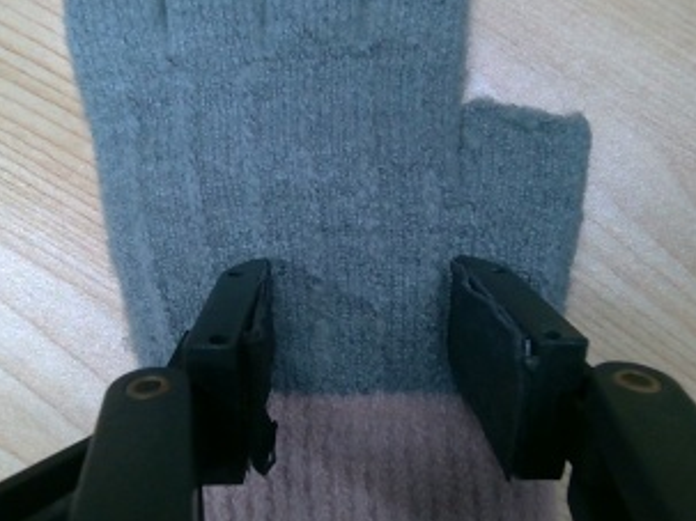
**Question:** Find a pink cuff. Give the pixel, then the depth in m.
**Answer:** x=364, y=471, 0.10 m

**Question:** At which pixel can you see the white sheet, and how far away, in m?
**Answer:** This photo doesn't show any white sheet.

